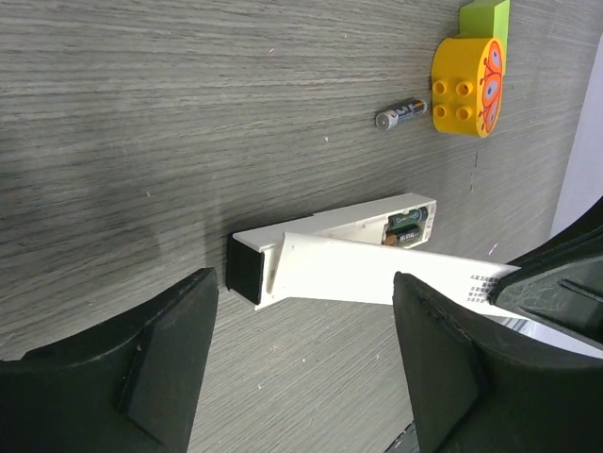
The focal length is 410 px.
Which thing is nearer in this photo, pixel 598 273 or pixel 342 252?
pixel 342 252

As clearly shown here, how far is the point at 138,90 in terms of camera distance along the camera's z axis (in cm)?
13.5

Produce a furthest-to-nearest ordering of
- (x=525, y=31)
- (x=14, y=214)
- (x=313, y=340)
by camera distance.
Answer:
(x=525, y=31) → (x=313, y=340) → (x=14, y=214)

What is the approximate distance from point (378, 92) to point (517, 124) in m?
0.26

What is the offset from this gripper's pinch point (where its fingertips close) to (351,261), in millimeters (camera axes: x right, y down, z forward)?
(22, -3, 28)

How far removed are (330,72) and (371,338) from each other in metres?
0.20

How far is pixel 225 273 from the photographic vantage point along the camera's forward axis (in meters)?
0.18

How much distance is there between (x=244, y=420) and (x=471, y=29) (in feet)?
0.92

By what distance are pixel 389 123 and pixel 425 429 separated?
0.17 meters

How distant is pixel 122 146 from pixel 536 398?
13.3 cm

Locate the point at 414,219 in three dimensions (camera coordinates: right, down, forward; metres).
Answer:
(0.069, -0.004, 0.249)

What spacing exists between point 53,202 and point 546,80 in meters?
0.50

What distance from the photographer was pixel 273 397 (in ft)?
0.77

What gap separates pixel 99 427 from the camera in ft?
0.22

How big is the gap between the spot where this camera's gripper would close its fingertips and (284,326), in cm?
8.3

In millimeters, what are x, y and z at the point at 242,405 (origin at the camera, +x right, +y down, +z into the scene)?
(-31, 95, 216)

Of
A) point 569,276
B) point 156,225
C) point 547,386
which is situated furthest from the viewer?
point 569,276

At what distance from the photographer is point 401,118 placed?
23.6 cm

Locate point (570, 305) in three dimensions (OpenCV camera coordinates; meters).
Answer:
(0.142, 0.042, 0.210)

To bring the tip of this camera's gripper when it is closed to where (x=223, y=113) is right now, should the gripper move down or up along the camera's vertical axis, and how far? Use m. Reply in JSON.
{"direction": "up", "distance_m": 0.063}

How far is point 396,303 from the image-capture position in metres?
0.14

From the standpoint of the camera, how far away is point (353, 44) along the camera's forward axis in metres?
0.20

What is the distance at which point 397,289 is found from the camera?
140 mm

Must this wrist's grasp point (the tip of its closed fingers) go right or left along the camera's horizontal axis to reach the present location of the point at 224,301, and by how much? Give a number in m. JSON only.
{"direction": "left", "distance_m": 0.036}

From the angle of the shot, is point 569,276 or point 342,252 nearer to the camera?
point 342,252

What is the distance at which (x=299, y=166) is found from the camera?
7.82 inches

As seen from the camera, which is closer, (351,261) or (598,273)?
(351,261)
